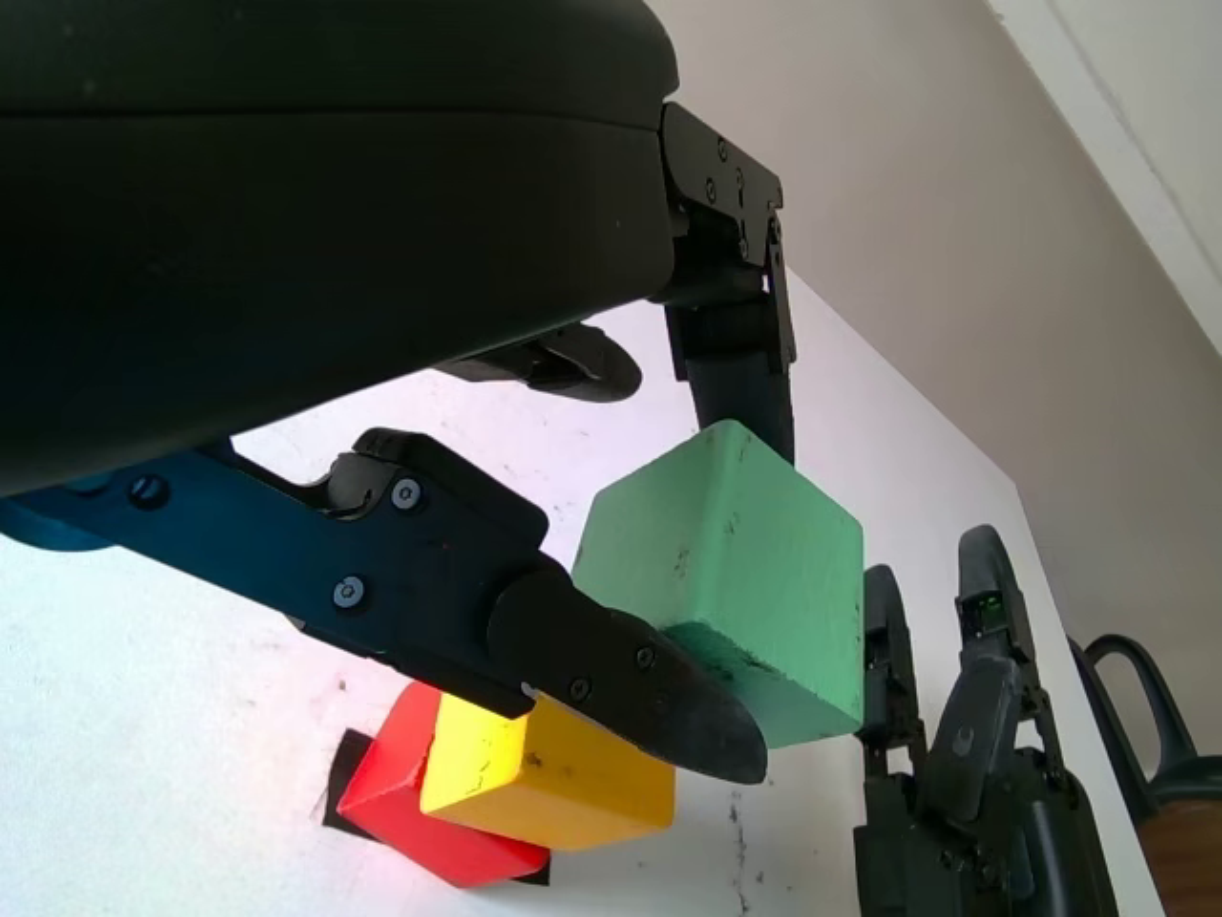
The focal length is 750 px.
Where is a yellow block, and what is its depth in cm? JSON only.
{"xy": [545, 778], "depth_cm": 15.7}
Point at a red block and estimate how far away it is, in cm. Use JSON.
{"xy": [468, 858], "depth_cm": 20.8}
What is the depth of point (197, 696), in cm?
21.1
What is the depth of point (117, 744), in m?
0.193
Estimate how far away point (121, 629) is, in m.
0.206
